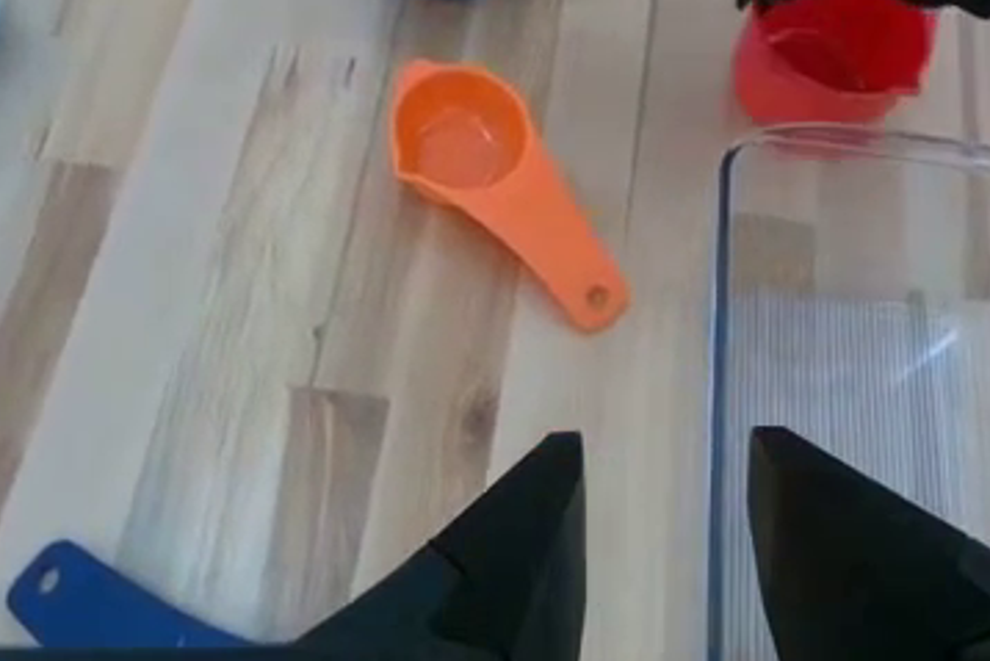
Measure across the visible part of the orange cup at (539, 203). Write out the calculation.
Actual size ≈ 12.2 cm
Endpoints: (399, 86), (620, 271)
Size in the image = sqrt((620 - 399)^2 + (271 - 86)^2) = 288 px
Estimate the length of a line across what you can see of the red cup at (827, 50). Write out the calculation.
Actual size ≈ 9.0 cm
Endpoints: (736, 53), (929, 47)
Size in the image = sqrt((929 - 736)^2 + (53 - 47)^2) = 193 px
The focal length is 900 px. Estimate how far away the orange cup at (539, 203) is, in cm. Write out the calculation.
Distance from the camera = focal length * actual size / size in the image = 900 * 12.2 / 288 = 38.1 cm
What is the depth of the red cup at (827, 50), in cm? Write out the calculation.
Distance from the camera = focal length * actual size / size in the image = 900 * 9.0 / 193 = 42.0 cm
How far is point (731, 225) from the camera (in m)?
0.416
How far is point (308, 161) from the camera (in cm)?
40.0
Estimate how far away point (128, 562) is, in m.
0.328
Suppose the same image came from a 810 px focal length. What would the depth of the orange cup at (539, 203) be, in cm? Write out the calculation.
Distance from the camera = focal length * actual size / size in the image = 810 * 12.2 / 288 = 34.3 cm
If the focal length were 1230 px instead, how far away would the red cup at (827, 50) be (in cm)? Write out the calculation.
Distance from the camera = focal length * actual size / size in the image = 1230 * 9.0 / 193 = 57.4 cm
